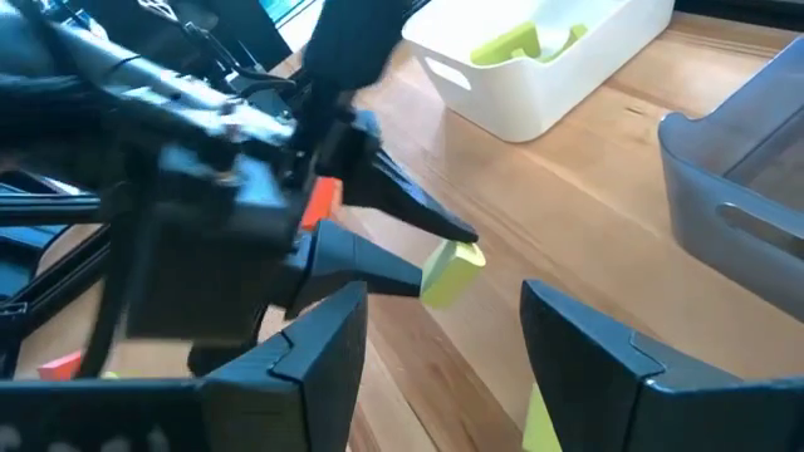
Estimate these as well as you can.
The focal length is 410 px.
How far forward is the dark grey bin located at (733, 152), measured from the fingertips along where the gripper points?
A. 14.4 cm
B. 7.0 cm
A

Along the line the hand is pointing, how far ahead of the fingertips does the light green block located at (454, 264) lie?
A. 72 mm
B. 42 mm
A

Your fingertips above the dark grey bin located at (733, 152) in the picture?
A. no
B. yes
A

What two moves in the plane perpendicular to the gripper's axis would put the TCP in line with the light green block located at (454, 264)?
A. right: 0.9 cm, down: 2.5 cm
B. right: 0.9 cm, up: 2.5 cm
A

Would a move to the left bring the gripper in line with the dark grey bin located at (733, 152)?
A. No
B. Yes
A

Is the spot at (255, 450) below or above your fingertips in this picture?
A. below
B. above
A

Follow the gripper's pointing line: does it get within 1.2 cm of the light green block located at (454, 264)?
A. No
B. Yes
A

